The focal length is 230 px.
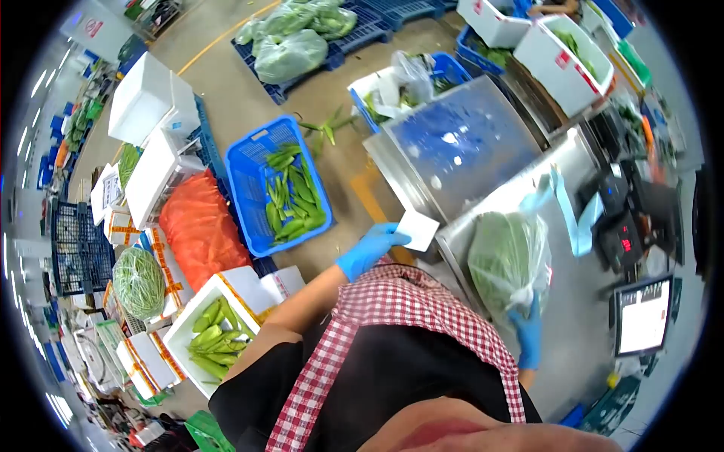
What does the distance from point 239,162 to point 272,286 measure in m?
0.815

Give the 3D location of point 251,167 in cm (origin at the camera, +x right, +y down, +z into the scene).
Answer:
(-69.0, -37.1, 137.5)

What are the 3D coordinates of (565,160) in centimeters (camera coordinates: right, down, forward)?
(77.5, -23.8, 57.6)

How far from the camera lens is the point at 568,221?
1.747 feet

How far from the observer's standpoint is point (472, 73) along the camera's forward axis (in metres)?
1.140

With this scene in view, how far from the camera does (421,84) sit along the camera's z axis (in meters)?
1.086

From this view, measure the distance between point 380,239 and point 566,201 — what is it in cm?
67.0

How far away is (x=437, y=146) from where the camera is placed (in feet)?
2.645

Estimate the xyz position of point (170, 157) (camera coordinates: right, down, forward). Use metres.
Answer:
(-1.121, -0.399, 1.012)

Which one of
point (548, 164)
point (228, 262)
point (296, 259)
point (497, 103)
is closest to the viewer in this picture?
point (548, 164)

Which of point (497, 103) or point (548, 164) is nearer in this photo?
point (548, 164)

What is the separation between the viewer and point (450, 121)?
2.615 feet

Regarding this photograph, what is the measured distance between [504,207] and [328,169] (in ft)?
3.742

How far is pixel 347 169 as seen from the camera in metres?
1.490

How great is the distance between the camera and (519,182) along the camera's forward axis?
57.4 cm

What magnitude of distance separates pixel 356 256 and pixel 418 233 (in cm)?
13.7

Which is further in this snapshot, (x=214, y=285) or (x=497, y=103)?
(x=497, y=103)

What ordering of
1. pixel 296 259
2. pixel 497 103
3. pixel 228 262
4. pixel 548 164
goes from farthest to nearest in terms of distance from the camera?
pixel 296 259 > pixel 228 262 > pixel 497 103 > pixel 548 164

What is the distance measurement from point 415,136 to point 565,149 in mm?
638

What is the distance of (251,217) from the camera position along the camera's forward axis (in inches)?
48.41

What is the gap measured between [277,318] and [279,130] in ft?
3.704

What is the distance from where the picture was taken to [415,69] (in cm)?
104.2
